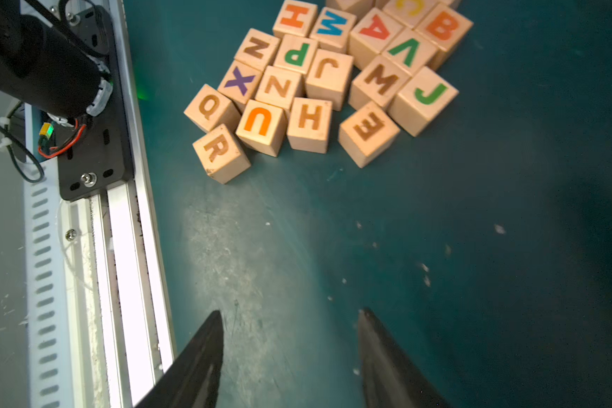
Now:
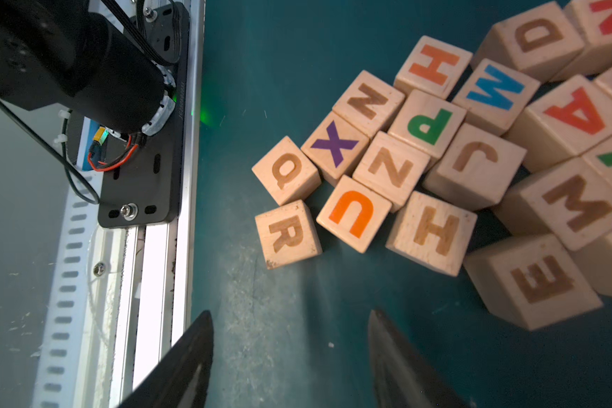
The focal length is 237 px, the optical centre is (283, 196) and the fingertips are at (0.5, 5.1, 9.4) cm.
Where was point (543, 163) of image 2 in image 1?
[365, 63]
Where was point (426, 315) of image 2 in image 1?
[324, 182]
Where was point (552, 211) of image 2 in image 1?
[370, 87]
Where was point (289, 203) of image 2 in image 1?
[215, 127]
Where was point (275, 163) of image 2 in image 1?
[200, 104]
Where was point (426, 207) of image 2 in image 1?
[302, 105]
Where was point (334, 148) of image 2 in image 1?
[240, 84]
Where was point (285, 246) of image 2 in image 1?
[217, 156]
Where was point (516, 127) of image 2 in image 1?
[349, 46]
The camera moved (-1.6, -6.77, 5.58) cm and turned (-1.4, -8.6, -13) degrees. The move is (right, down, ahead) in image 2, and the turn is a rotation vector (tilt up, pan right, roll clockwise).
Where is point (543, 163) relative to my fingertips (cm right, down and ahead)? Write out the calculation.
Same point in image 1: (365, 63)
Lens distortion: small
With the camera's turn undone = (365, 63) rotated by (1.4, 8.6, 13) degrees = (441, 73)
Shift in x = 441 − 543 = -102 px
Pixels from centre = 441 − 283 = 158 px
Depth = (focal length × move right − pixels from centre × move ahead) / shift = (237 × (-1.6) − 158 × 5.58) / (-102) = (-379.2 − 881.64) / (-102) = -1260.84 / (-102) = 12.4 cm
Right of the camera ≈ 13.7 cm
Down from the camera ≈ -1.6 cm
From the fingertips = (right, down, depth) − fingertips = (13.7, -1.6, 12.4) − (0.5, 5.1, 9.4) = (13.2, -6.7, 3.0) cm
Between the fingers? no
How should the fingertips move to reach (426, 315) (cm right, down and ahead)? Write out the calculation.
Same point in image 1: (324, 182)
Lens distortion: small
With the camera's turn undone = (324, 182) rotated by (1.4, 8.6, 13) degrees = (365, 190)
Shift in y = 190 − 315 = -125 px
Pixels from centre = 190 − 196 = -6 px
Depth = (focal length × move down − pixels from centre × move ahead) / shift = (237 × (-6.77) − (-6) × 5.58) / (-125) = (-1604.49 − (-33.48)) / (-125) = -1571.01 / (-125) = 12.6 cm
Right of the camera ≈ 7.6 cm
Down from the camera ≈ 5.9 cm
From the fingertips = (right, down, depth) − fingertips = (7.6, 5.9, 12.6) − (0.5, 5.1, 9.4) = (7.1, 0.8, 3.2) cm
Between the fingers? no
